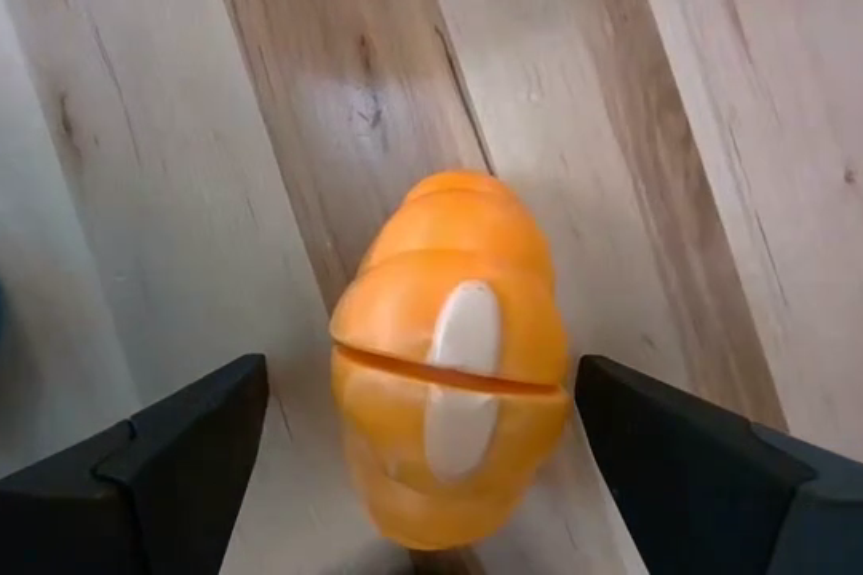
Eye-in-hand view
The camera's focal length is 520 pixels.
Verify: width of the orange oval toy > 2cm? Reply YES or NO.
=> YES.
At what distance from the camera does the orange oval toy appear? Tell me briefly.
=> Maybe 7.9cm.
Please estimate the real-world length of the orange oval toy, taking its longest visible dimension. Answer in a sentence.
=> I'd put the orange oval toy at 6.4cm.
